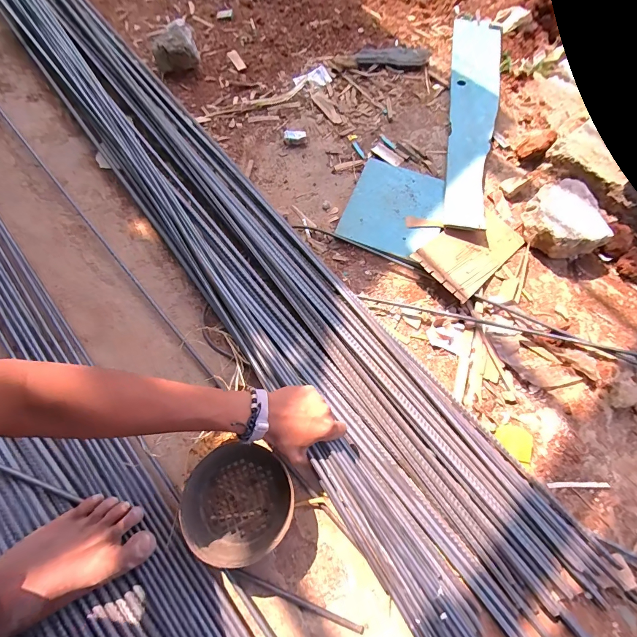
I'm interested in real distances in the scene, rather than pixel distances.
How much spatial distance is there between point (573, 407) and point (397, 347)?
30.2cm

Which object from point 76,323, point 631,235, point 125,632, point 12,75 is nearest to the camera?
point 125,632

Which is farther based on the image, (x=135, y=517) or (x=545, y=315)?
(x=545, y=315)

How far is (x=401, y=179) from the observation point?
72.8 centimetres

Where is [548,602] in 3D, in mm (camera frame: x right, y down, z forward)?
(300, 371, 435)

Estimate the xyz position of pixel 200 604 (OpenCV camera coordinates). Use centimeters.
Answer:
(-15.0, 36.3, 42.3)

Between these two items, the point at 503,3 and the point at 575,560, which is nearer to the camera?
the point at 575,560

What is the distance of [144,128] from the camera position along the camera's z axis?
2.466 feet

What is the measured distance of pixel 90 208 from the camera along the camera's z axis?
0.670 metres

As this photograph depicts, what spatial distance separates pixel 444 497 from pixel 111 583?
45.6 cm

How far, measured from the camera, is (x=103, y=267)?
61.4cm

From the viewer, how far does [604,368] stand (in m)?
0.572

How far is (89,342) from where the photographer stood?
22.29 inches

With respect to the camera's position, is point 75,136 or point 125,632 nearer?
point 125,632

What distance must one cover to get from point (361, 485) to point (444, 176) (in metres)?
0.651

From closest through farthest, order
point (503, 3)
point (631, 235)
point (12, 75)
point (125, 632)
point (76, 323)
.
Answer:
point (125, 632)
point (76, 323)
point (631, 235)
point (12, 75)
point (503, 3)

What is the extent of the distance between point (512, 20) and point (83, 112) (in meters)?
1.155

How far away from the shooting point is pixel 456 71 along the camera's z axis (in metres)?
0.866

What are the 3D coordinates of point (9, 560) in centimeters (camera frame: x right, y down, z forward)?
(-37.3, 29.3, 40.3)

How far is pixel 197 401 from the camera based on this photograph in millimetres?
383

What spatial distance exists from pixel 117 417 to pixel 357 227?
20.85 inches

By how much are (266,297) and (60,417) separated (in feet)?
1.196

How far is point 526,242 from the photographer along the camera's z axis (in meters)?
0.670
